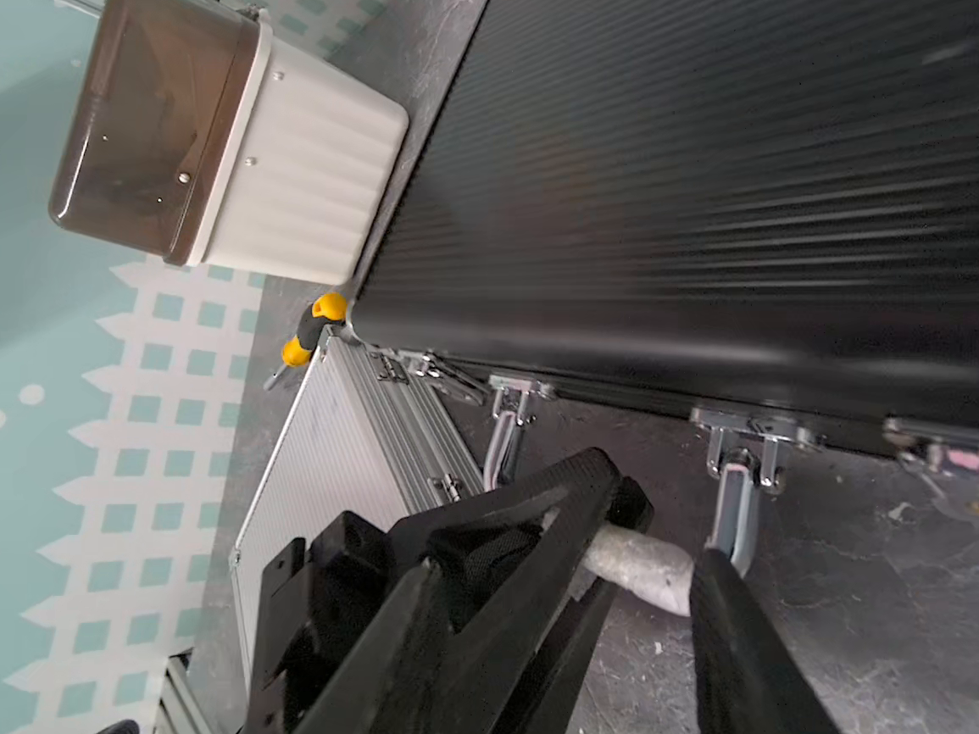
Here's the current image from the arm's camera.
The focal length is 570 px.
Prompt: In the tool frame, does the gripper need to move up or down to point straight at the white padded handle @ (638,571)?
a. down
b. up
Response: a

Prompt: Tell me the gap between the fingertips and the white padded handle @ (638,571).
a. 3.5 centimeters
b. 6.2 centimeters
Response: b

